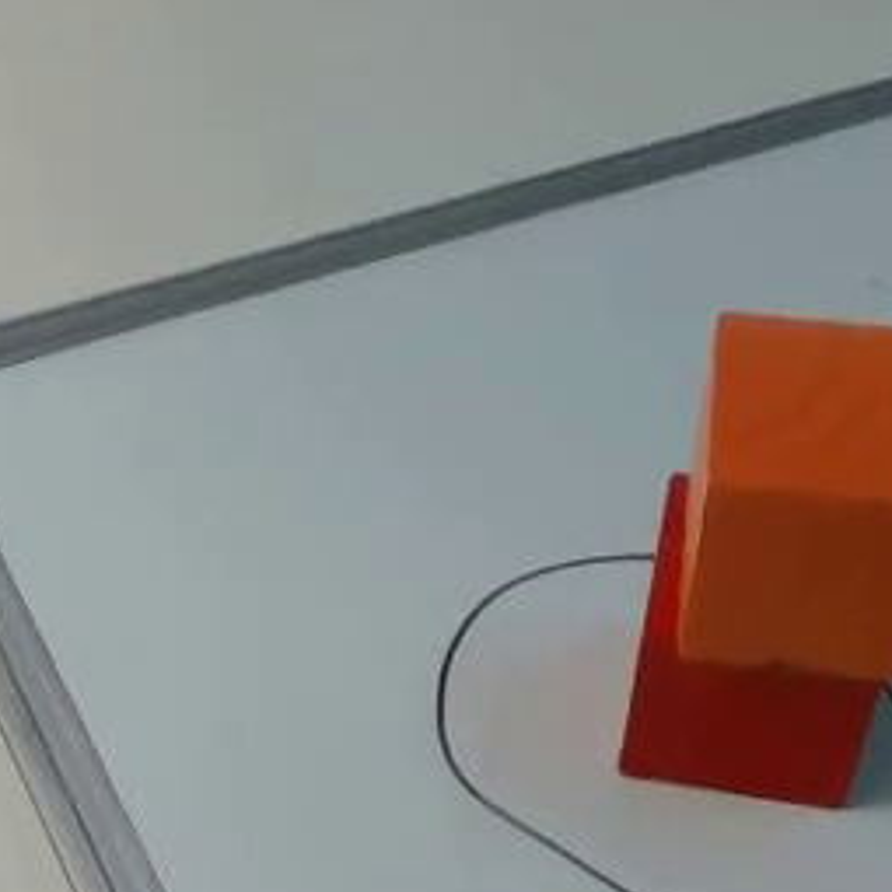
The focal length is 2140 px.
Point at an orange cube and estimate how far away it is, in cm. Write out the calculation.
Pixel: (830, 498)
Edge pixels: (815, 670), (849, 325)
Size in pixels = √((849 − 815)² + (670 − 325)²) = 347 px
Actual size ≈ 6.9 cm
Depth = focal length × actual size ÷ size in pixels = 2140 × 6.9 ÷ 347 = 42.6 cm
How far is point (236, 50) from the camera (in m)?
0.69
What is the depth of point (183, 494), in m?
0.55
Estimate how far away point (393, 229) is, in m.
0.62
